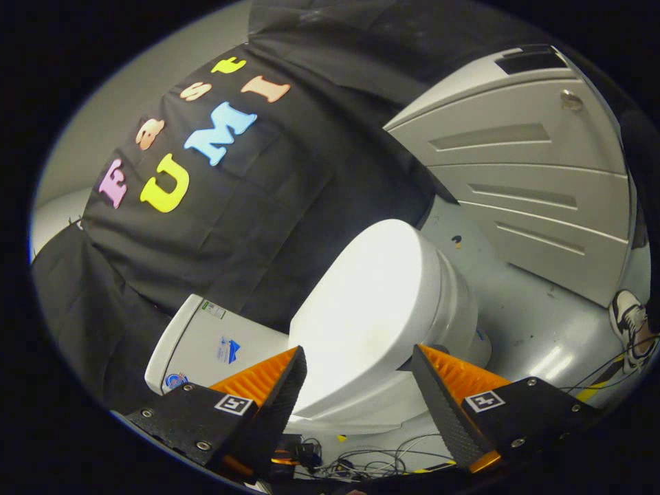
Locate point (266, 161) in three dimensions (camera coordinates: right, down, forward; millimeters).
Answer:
(-316, -467, 982)

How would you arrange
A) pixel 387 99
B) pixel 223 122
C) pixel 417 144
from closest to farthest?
pixel 417 144 < pixel 387 99 < pixel 223 122

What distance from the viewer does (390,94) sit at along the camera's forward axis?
740mm

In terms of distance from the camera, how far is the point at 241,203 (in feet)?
3.293

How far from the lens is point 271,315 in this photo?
110.1cm

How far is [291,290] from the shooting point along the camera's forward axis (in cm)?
109.6

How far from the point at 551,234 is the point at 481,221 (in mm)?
182

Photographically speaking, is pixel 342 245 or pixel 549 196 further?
pixel 342 245

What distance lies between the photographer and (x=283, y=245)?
1.054m

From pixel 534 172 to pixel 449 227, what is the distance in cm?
69.9

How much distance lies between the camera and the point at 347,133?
100.0 cm

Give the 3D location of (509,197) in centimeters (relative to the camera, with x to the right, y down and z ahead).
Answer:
(24.6, -8.5, 23.4)

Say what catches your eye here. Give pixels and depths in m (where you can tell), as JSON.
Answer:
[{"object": "toilet lid", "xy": [366, 310]}, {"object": "cistern", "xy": [205, 343], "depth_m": 0.364}, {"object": "floor", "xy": [535, 301], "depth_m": 0.349}]

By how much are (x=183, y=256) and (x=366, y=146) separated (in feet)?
3.743

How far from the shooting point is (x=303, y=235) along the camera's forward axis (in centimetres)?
105.8

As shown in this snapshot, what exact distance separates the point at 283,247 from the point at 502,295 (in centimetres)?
91.1

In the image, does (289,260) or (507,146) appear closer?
(507,146)

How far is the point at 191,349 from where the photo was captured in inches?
12.96
